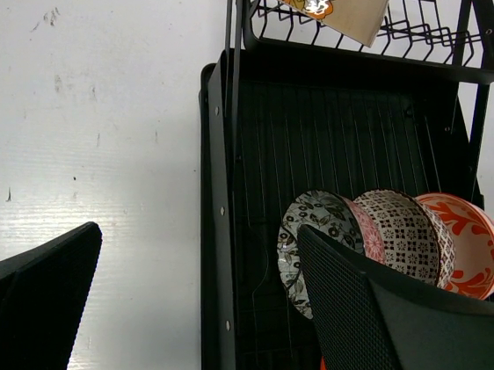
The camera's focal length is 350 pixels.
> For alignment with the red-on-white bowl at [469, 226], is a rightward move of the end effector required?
Yes
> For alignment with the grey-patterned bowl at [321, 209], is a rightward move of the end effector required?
Yes
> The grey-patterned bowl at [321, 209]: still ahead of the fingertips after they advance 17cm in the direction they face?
No
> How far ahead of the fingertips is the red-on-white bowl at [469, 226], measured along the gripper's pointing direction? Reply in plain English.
Measured along the approach axis, the fingertips are short of the red-on-white bowl at [469, 226] by 0.11m.
